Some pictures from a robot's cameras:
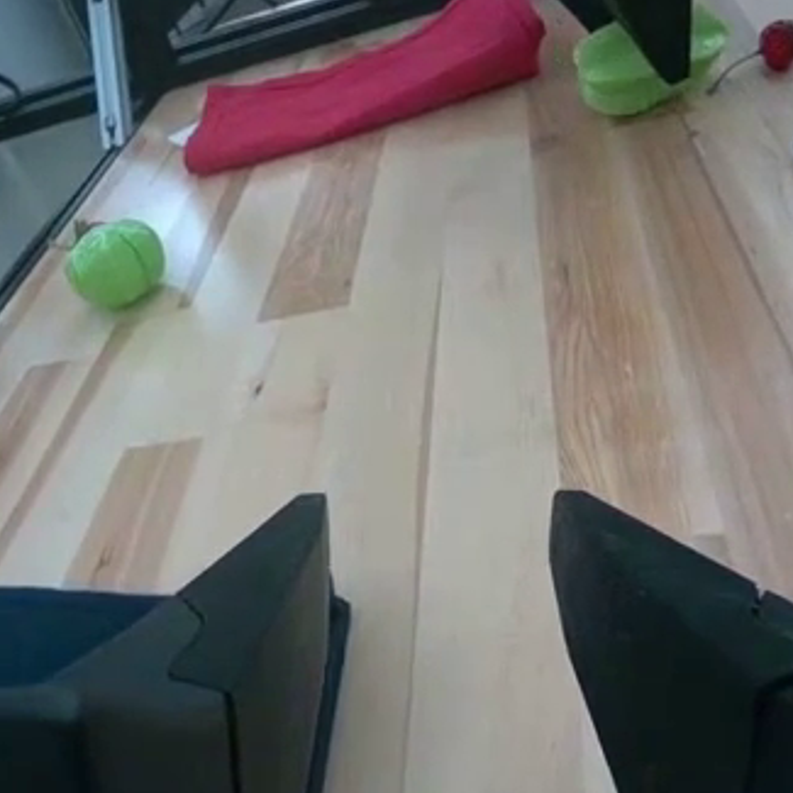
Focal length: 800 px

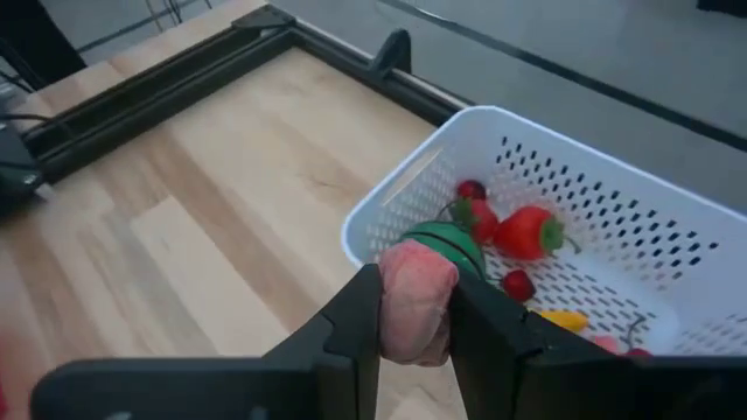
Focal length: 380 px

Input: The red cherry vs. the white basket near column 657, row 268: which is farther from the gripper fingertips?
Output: white basket
